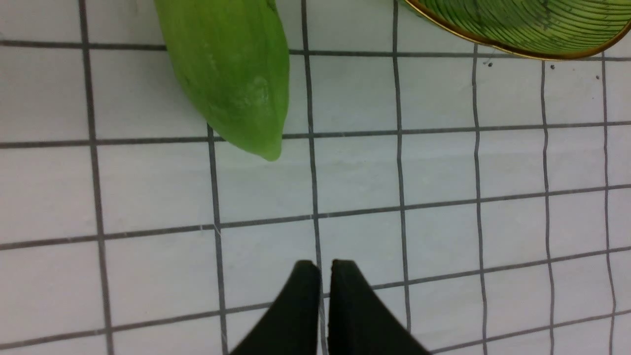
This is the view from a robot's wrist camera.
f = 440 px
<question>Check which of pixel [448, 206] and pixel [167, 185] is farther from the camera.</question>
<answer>Pixel [448, 206]</answer>
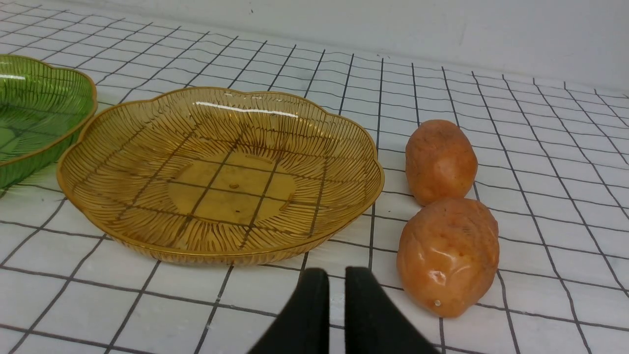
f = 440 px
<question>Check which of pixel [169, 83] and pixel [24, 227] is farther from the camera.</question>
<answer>Pixel [169, 83]</answer>
